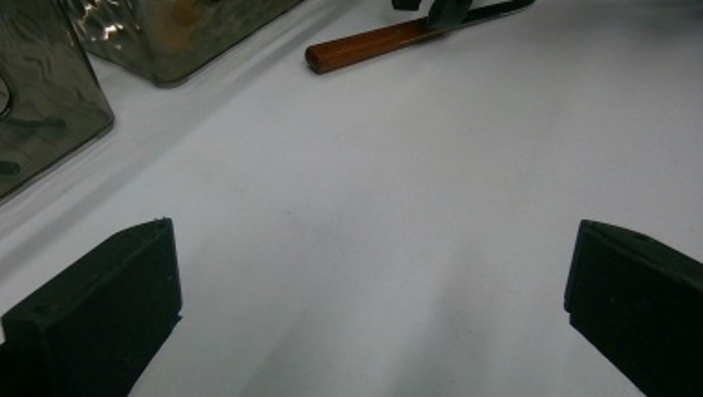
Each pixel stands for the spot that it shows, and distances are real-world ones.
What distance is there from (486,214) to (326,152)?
77mm

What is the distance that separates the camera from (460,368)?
0.129 meters

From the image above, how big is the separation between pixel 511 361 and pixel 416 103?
0.138 metres

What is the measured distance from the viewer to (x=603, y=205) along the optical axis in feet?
0.595

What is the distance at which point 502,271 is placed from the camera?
15.5 cm

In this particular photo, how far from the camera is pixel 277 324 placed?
0.436 feet

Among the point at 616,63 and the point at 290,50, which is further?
the point at 616,63

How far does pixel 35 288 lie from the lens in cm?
13.1

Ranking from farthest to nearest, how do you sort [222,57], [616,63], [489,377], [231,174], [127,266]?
[616,63], [222,57], [231,174], [489,377], [127,266]

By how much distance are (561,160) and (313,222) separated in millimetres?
127

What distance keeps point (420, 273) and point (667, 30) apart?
29.4 cm

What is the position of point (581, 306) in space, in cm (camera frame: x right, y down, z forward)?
(4.5, 2.1, 7.9)

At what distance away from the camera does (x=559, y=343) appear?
13.8 centimetres

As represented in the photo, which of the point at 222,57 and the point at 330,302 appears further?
the point at 222,57

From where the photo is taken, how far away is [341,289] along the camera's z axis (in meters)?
0.143

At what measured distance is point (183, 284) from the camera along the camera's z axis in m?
0.139

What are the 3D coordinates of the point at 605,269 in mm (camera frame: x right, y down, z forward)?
(47, 13, 74)

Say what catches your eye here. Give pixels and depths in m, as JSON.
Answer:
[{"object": "bin wall", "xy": [30, 125], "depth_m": 0.151}, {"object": "knife", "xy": [365, 42], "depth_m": 0.235}]
